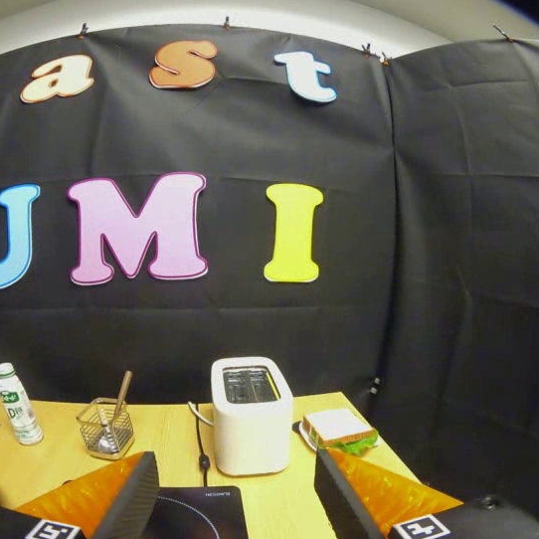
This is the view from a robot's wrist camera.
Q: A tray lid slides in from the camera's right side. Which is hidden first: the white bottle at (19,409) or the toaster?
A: The toaster
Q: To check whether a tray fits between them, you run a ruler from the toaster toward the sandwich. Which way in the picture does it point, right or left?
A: Right
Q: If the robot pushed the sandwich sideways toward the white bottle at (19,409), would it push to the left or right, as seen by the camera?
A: Left
